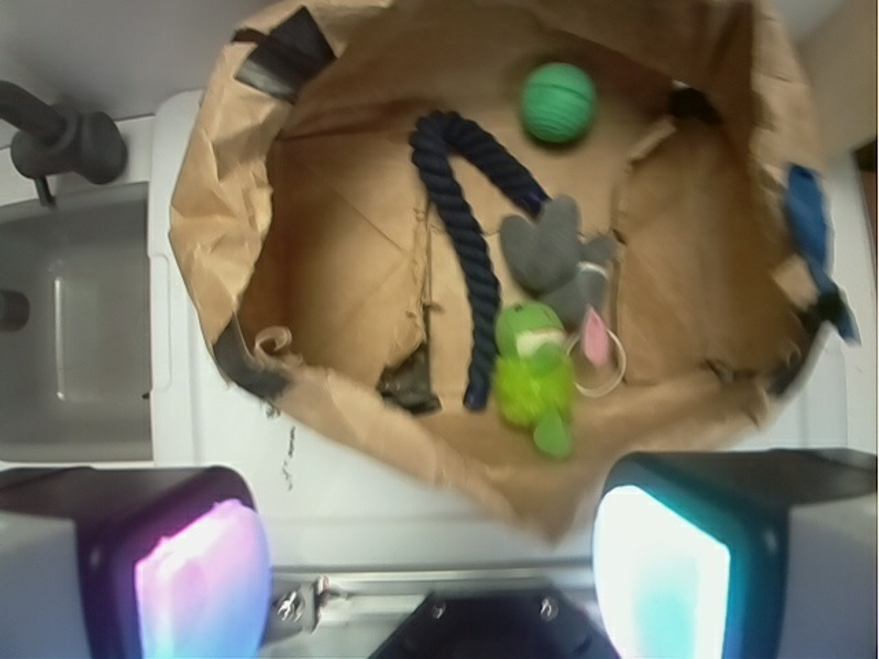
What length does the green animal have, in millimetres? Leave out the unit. 66
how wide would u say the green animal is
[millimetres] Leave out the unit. 36
